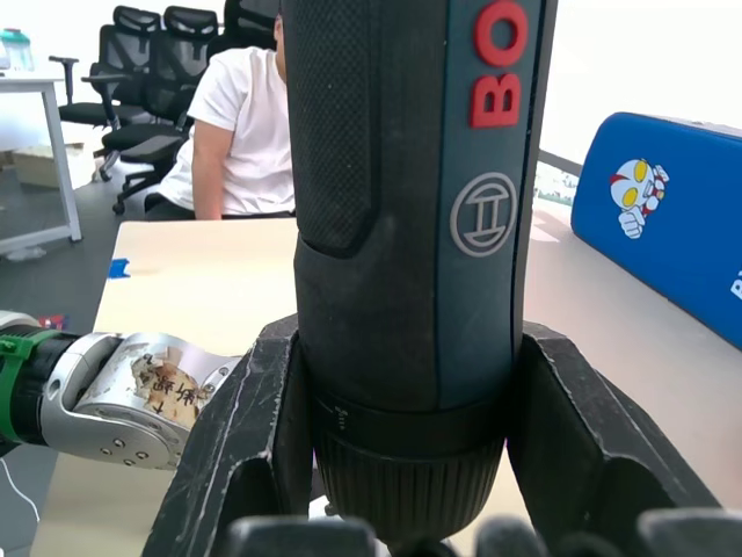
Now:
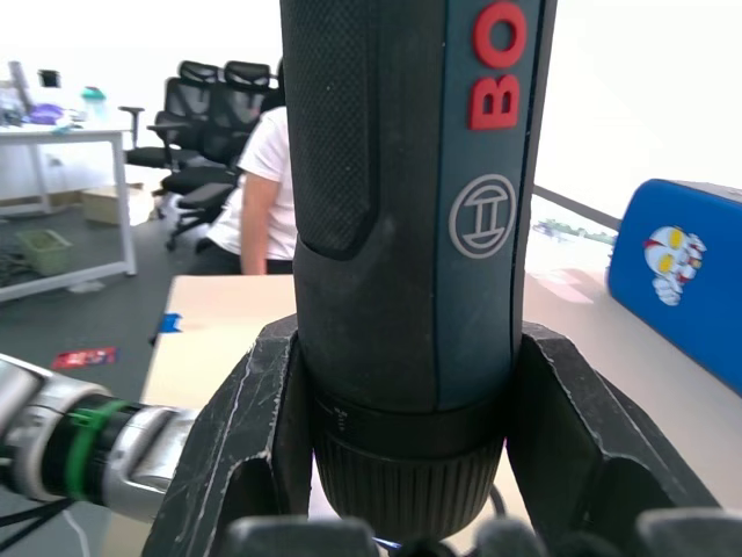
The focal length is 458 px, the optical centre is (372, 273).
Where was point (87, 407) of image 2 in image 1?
[13, 335]
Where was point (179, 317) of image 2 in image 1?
[127, 262]
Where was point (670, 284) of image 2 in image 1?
[635, 218]
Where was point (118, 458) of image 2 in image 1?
[56, 389]
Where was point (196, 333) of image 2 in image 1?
[147, 278]
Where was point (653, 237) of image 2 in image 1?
[619, 171]
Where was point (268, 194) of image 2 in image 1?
[221, 145]
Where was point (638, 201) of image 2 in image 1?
[603, 135]
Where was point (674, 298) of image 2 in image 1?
[637, 231]
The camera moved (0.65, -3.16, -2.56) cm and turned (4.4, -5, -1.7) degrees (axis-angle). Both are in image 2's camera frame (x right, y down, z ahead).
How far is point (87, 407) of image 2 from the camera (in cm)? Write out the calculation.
Match in image 1: (13, 335)
Lens distortion: small
Without the rotation = (13, 335) rotated by (-4.4, 5, 1.7) degrees = (68, 357)
Disparity in y = 357 - 407 = -50 px
Pixels from centre = 357 - 273 = 84 px
Depth = (focal length * move down - pixels from centre * move ahead) / disparity = (458 * (-3.16) - 84 * (-2.56)) / (-50) = (-1447.28 - (-215.04)) / (-50) = -1232.24 / (-50) = 24.6 cm
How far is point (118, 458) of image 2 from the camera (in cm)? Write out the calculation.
Match in image 1: (56, 389)
Lens distortion: small
Without the rotation = (56, 389) rotated by (-4.4, 5, 1.7) degrees = (102, 411)
Disparity in y = 411 - 458 = -47 px
Pixels from centre = 411 - 273 = 138 px
Depth = (focal length * move down - pixels from centre * move ahead) / disparity = (458 * (-3.16) - 138 * (-2.56)) / (-47) = (-1447.28 - (-353.28)) / (-47) = -1094 / (-47) = 23.3 cm
